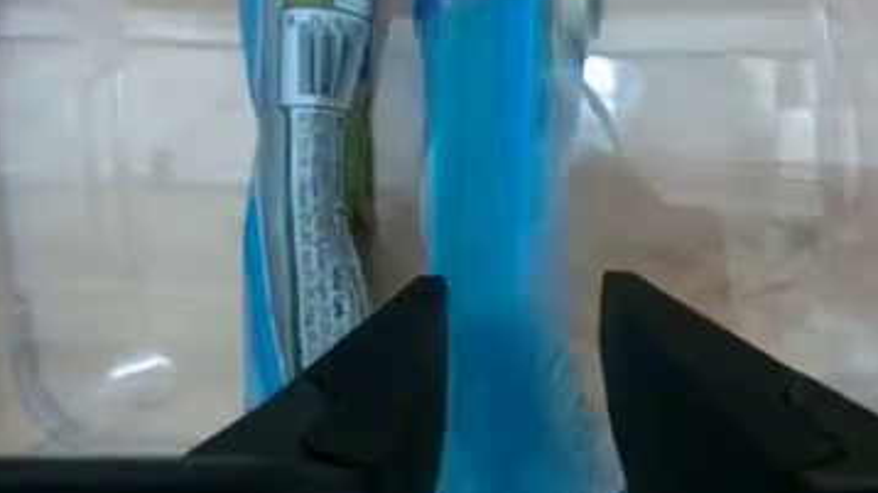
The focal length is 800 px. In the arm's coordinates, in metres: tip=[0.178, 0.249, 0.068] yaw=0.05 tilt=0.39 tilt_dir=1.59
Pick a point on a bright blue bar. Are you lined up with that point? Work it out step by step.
Bright blue bar: pixel (501, 192)
Spot straight below the gripper: (521, 300)
Error right in the image ≈ -0.002 m
Error up in the image ≈ 0.016 m
Image right, in the arm's axes = (cos(yaw), sin(yaw)) = (cos(0.05), sin(0.05)) = (0.999, 0.050)
Image up, in the arm's axes = (-sin(yaw), cos(yaw)) = (-0.050, 0.999)
Move = error right × image right + error up × image up = -0.002 × (0.999, 0.050) + 0.016 × (-0.050, 0.999) = (-0.003, 0.016) m
New position = tip + move = (0.178, 0.249) + (-0.003, 0.016) = (0.175, 0.265) m
Distance to move = √((-0.003)² + 0.016²) = 0.016 m
Lined up (within 0.02 m)? 0.016 < 0.02, so yes
